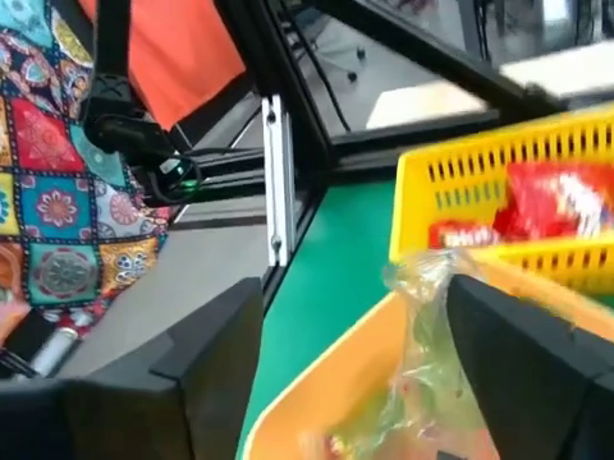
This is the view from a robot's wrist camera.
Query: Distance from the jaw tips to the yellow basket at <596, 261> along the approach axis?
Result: About 91 mm.
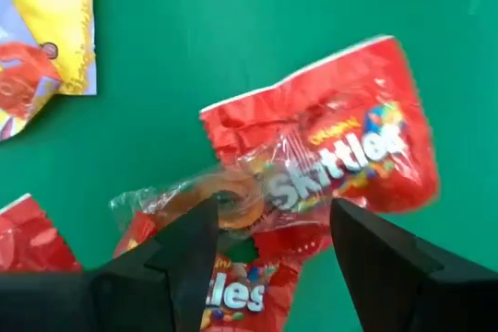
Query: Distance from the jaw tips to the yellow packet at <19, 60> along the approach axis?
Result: About 6 mm.
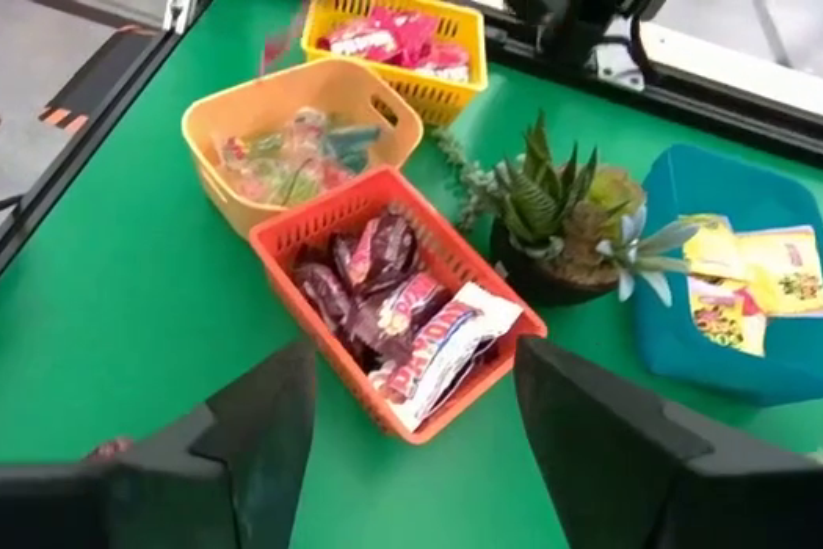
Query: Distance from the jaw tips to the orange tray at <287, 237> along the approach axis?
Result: About 212 mm.
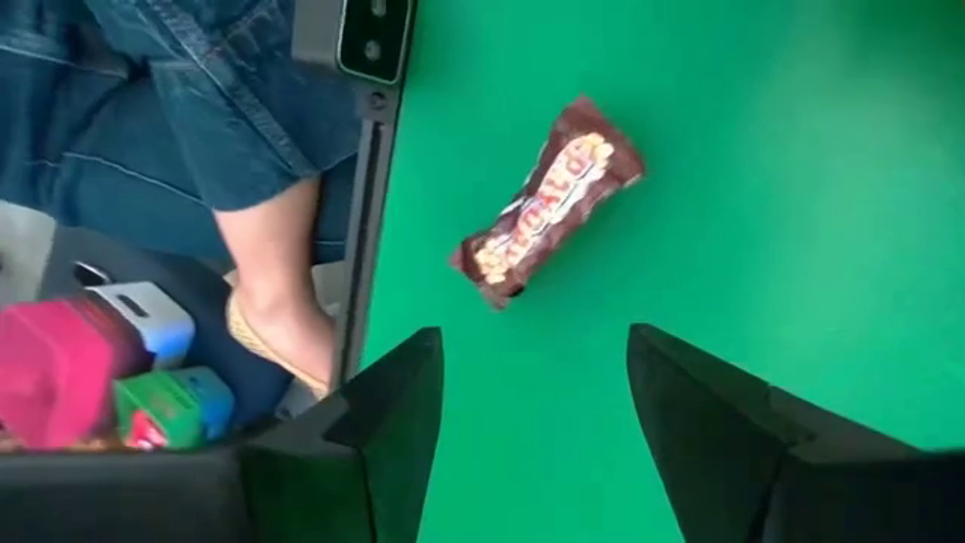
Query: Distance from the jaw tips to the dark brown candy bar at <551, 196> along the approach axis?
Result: About 105 mm.
